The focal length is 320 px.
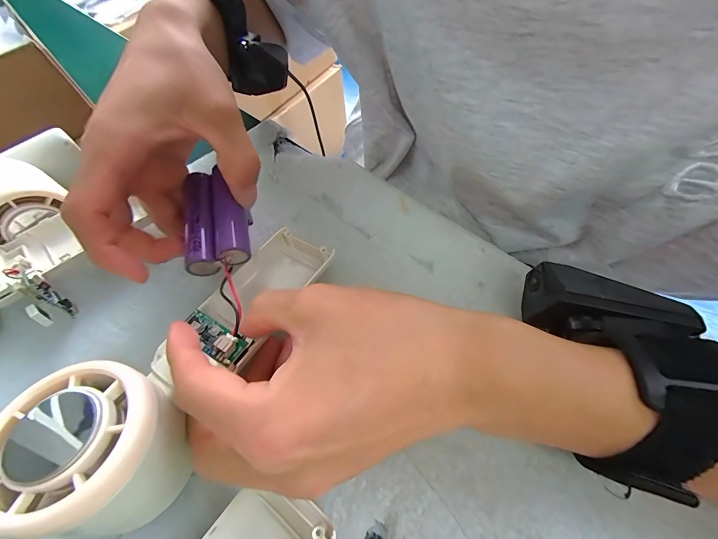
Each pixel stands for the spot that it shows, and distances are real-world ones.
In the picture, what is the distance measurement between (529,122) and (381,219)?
3.91 inches

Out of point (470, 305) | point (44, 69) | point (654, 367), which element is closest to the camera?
point (654, 367)

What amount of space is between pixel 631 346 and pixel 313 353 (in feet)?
0.37

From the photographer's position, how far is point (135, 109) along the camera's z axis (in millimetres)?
150

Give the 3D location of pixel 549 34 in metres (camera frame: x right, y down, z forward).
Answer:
(0.080, -0.099, 0.136)

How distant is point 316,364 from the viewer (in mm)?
112

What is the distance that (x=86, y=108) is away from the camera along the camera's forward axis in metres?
0.34

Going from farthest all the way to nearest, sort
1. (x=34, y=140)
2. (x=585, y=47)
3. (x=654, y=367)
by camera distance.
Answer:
(x=34, y=140) → (x=585, y=47) → (x=654, y=367)

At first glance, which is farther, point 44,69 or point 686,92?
point 44,69

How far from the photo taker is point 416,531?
0.14m

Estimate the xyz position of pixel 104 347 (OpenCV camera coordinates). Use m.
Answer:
(-0.147, 0.045, 0.186)

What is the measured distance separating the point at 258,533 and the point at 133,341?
0.12 metres

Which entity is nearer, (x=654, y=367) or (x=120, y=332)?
(x=654, y=367)

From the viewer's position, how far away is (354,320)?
4.69 inches

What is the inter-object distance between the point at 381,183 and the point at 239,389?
0.17 m

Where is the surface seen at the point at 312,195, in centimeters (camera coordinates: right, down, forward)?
(-3.4, -5.4, 23.6)

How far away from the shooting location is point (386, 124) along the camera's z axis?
0.30 metres

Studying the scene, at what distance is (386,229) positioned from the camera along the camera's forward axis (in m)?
0.22

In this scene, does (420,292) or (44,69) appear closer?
(420,292)

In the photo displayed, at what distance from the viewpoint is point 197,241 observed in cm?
17.5

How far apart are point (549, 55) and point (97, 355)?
281 millimetres

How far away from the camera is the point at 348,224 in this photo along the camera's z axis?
8.69 inches

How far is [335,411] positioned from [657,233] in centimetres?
18.9
